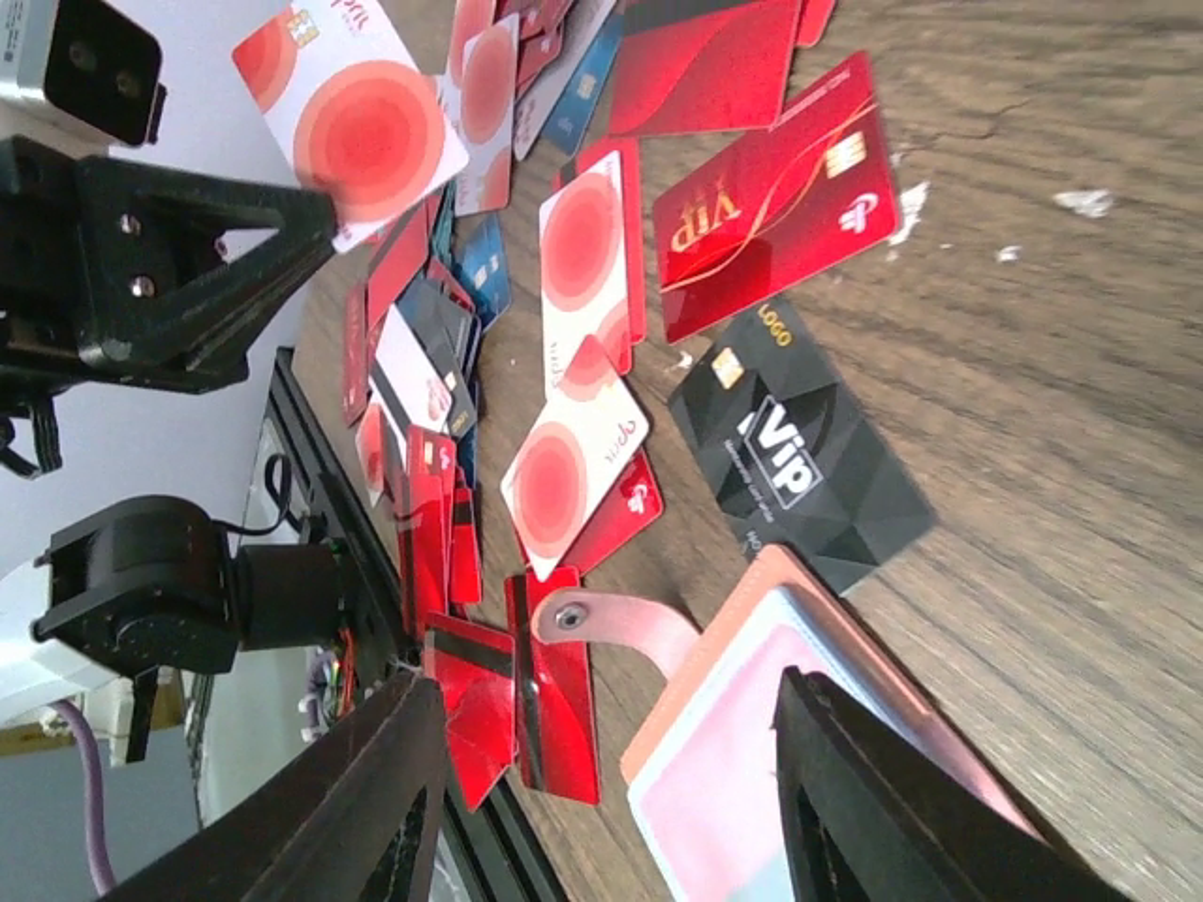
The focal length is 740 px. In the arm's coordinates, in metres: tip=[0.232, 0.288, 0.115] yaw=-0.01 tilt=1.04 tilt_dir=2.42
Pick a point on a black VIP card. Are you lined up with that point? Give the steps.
Black VIP card: at (803, 478)
Spot straight below the gripper: (988, 659)
Gap right in the image ≈ -0.045 m
Gap up in the image ≈ 0.044 m
Image right, in the arm's axes = (cos(yaw), sin(yaw)) = (cos(-0.01), sin(-0.01)) = (1.000, -0.010)
Image up, in the arm's axes = (-sin(yaw), cos(yaw)) = (0.010, 1.000)
Move = gap right × image right + gap up × image up = -0.045 × (1.000, -0.010) + 0.044 × (0.010, 1.000) = (-0.045, 0.044) m
New position = tip + move = (0.232, 0.288) + (-0.045, 0.044) = (0.187, 0.332) m
Length of the move = √((-0.045)² + 0.044²) = 0.063 m
Lined up (within 0.02 m)? 0.063 ≥ 0.02, so no
